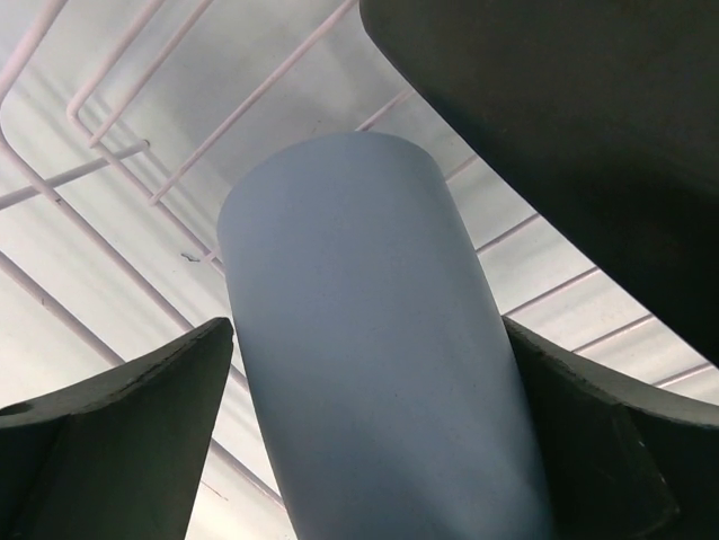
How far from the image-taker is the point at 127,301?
222mm

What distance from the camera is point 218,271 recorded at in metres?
0.205

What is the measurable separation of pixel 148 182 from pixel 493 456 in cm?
17.3

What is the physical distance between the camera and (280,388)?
0.322 feet

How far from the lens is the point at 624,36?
0.222 feet

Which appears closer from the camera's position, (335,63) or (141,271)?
(335,63)

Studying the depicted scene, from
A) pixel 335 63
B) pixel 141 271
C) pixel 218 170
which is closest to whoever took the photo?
pixel 335 63

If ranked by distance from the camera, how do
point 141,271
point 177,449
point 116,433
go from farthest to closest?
point 141,271 > point 177,449 > point 116,433

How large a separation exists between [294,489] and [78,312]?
19.1cm

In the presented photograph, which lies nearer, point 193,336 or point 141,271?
point 193,336

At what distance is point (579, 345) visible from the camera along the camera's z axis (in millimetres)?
196

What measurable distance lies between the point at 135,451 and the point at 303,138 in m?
0.123

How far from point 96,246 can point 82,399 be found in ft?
0.503

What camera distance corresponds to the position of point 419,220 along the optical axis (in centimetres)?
10.8

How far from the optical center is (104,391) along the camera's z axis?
8.5cm

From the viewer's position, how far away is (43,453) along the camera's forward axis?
63mm

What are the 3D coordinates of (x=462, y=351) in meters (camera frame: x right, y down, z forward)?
(0.022, 0.018, 0.096)

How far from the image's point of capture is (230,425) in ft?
0.831

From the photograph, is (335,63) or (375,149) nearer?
(375,149)

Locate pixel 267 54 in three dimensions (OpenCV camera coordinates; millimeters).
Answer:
(-33, -78, 159)

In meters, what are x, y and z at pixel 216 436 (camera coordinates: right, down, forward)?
(-0.085, 0.099, 0.260)

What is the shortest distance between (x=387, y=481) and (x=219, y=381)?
7.2cm
